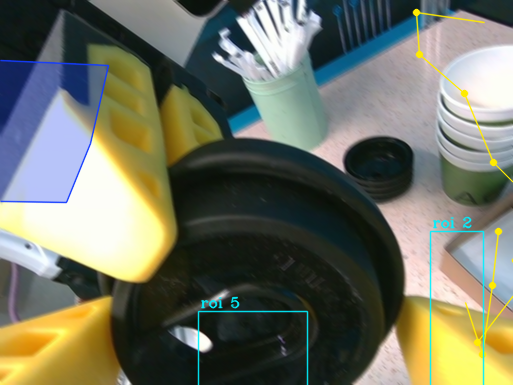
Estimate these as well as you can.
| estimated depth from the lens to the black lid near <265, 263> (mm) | 73 |
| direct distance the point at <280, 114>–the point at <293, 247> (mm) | 450 |
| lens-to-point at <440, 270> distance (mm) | 365 |
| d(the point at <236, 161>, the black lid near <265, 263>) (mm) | 25 |
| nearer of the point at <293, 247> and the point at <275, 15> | point at <293, 247> |
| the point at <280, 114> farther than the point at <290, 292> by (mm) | 422 |
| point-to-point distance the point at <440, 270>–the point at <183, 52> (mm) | 368 |
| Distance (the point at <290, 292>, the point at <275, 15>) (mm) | 489 |
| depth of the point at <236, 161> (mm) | 73 |
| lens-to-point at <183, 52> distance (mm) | 140 |
